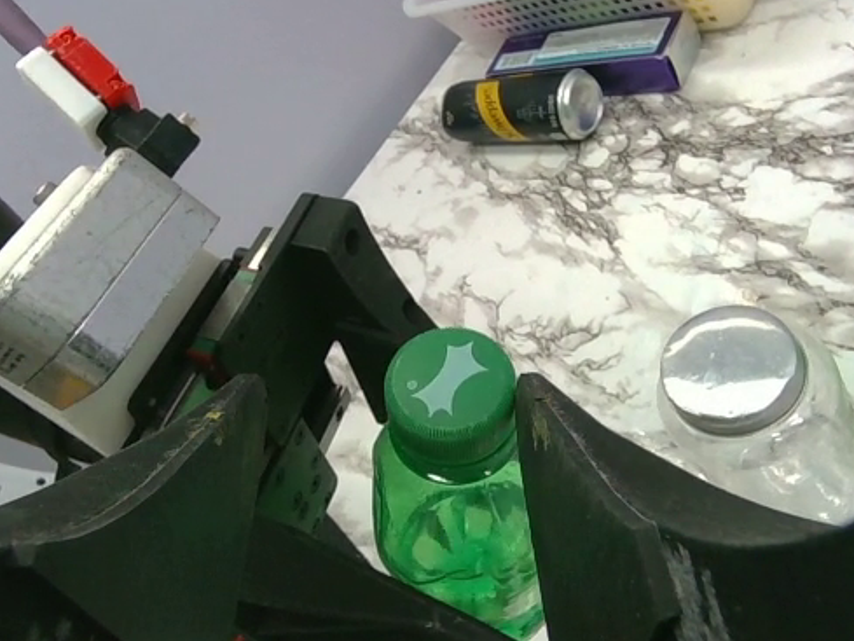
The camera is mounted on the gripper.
Under the rule 'ignore the green bottle @ [449, 495] unless it is the farther of it and the cap @ [732, 364] from the lens', is the green bottle @ [449, 495] ignored?
Yes.
If the camera fired its flash, would the green bottle @ [449, 495] catch more of that light than the cap @ [732, 364]?
Yes.
If a zoomed-in crop is centered on the green bottle @ [449, 495] and I want it on the cap @ [732, 364] instead, which way do I slide the crop, right or left?
Right.
With pixel x increasing to the right, is the image centre's x minus the cap @ [732, 364]'s x-coordinate positive or negative?
Negative.
